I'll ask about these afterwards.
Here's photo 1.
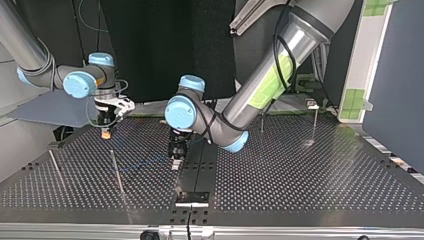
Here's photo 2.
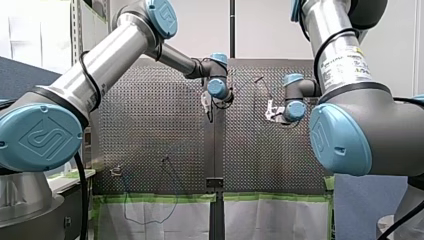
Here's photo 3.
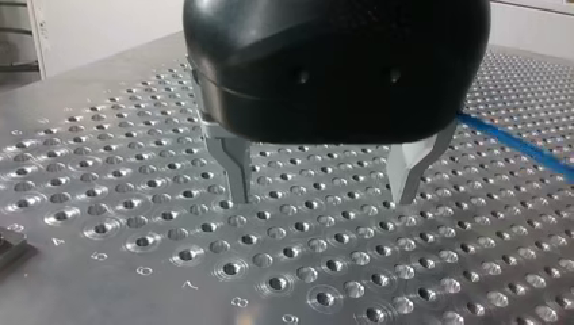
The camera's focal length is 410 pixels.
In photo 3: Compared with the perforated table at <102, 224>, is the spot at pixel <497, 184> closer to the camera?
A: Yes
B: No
B
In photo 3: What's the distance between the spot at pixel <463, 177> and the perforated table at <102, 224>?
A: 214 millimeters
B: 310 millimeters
A
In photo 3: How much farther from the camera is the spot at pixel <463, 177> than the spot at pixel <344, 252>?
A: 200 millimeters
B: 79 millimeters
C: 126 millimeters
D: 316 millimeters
B
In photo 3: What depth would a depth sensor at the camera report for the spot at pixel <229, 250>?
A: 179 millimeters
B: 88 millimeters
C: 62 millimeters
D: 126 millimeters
A
